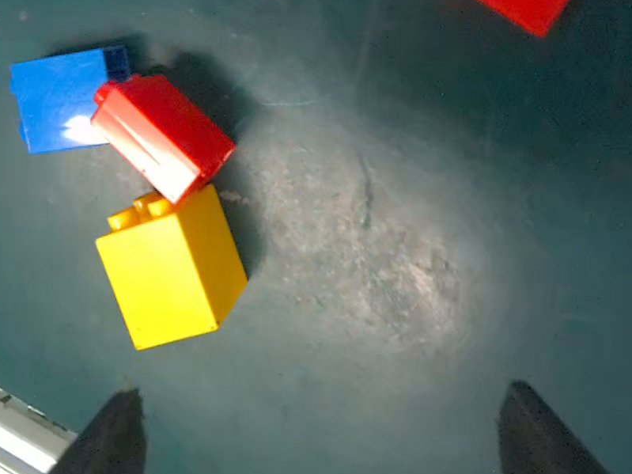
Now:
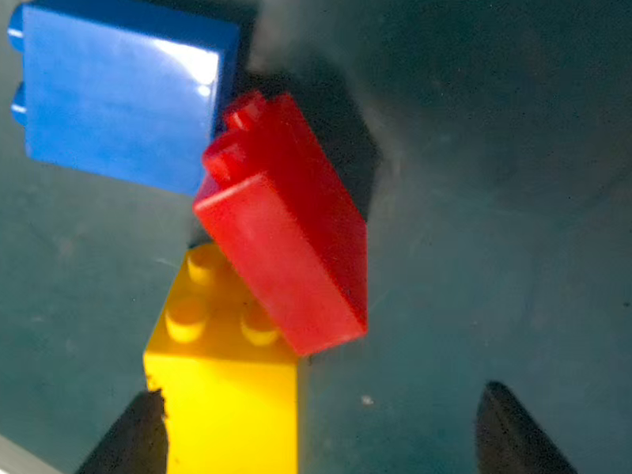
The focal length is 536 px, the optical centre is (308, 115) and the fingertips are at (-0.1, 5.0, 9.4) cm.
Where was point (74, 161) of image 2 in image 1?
[52, 146]
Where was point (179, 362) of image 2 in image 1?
[116, 237]
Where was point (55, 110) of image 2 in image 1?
[36, 118]
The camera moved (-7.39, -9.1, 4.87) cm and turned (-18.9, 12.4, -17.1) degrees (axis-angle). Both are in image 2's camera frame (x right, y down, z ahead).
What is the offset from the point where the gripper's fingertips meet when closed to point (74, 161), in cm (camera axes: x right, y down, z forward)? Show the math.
In image 1: (52, 146)
Lens distortion: small
With the camera's turn undone = (52, 146) rotated by (18.9, -12.4, 17.1) degrees = (-101, -158)
Parallax in y = -158 - 161 = -319 px
Pixels from centre = -158 - 115 = -273 px
Depth = (focal length · move down - pixels from centre · move ahead) / parallax = (536 · (-9.1) - (-273) · 4.87) / (-319) = (-4877.6 - (-1329.51)) / (-319) = -3548.09 / (-319) = 11.1 cm
Right of the camera = (x - centre x) · depth / focal length = (74 - 308) · 11.1 / 536 = -4.8 cm
Down from the camera = (y - centre y) · depth / focal length = (161 - 115) · 11.1 / 536 = 1.0 cm
Offset = (right, down, depth) - fingertips = (-4.8, 1.0, 11.1) - (-0.1, 5.0, 9.4) = (-4.7, -4.0, 1.7) cm
Would the fingertips close on that exact spot? no
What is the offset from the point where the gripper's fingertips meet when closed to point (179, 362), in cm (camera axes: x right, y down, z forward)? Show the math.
In image 1: (116, 237)
Lens distortion: small
With the camera's turn undone = (116, 237) rotated by (18.9, -12.4, 17.1) degrees = (-31, -24)
Parallax in y = -24 - 362 = -386 px
Pixels from centre = -24 - 115 = -139 px
Depth = (focal length · move down - pixels from centre · move ahead) / parallax = (536 · (-9.1) - (-139) · 4.87) / (-386) = (-4877.6 - (-676.93)) / (-386) = -4200.67 / (-386) = 10.9 cm
Right of the camera ≈ -2.6 cm
Down from the camera ≈ 4.7 cm
Offset = (right, down, depth) - fingertips = (-2.6, 4.7, 10.9) - (-0.1, 5.0, 9.4) = (-2.5, -0.3, 1.5) cm
Would the fingertips close on that exact spot? maybe
